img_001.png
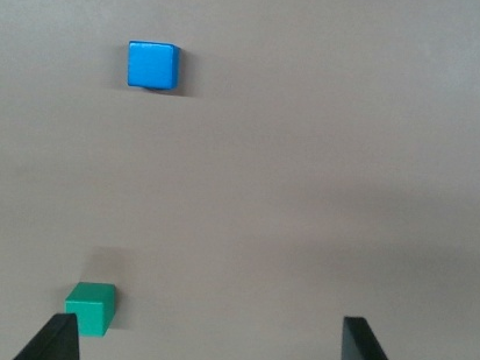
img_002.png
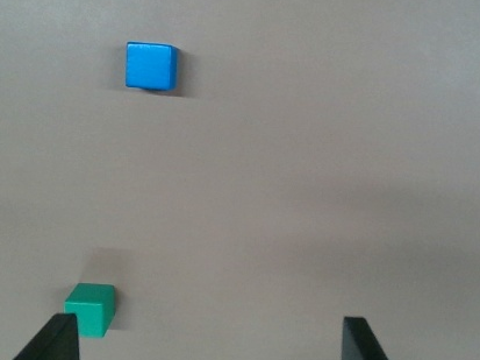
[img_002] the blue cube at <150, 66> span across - 54 mm.
